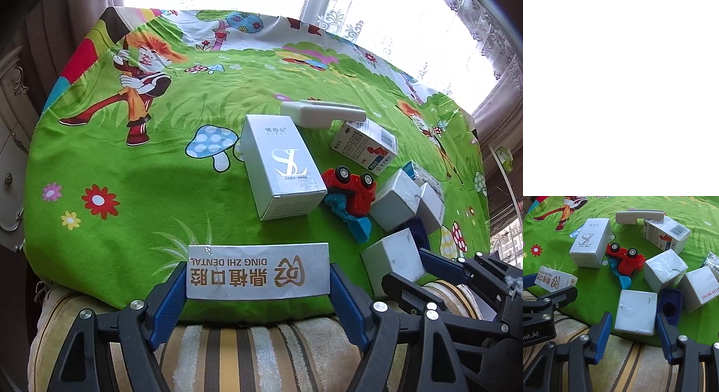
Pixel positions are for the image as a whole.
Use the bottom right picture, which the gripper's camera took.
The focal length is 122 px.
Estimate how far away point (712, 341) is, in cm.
13.1
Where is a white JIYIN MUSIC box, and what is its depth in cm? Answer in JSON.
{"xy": [702, 288], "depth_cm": 12.3}
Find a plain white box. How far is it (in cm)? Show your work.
Location: (635, 312)
Edges: (617, 310), (655, 314)
Apparent size = √((655 − 617)² + (314 − 310)²) = 38 px
Physical size ≈ 3.9 cm
Depth = focal length × physical size ÷ apparent size = 122 × 3.9 ÷ 38 = 12.5 cm
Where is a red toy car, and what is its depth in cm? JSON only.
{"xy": [626, 258], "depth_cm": 15.3}
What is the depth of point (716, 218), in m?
0.25
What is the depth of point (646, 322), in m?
0.11
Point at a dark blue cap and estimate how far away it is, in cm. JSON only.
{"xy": [670, 306], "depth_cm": 13.4}
